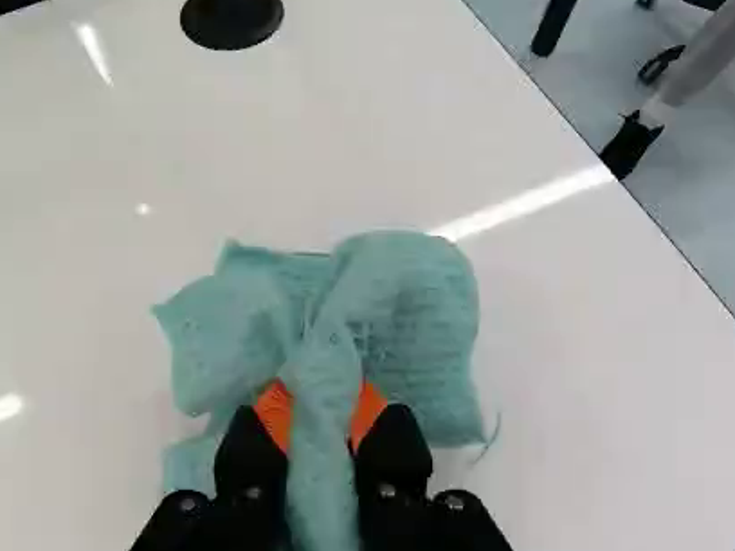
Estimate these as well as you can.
Of the two, the spot at (181,249) and the spot at (600,103), the farther is the spot at (600,103).
The camera is separated from the black round disc near (233,13) by 388 mm.
The extra depth of the spot at (181,261) over the spot at (390,548) is 178 mm.
In camera coordinates, the bunched towel near (413,325) has a depth of 153 mm.
The straight-line distance between the black round disc near (233,13) and the spot at (390,548) is 430 mm.
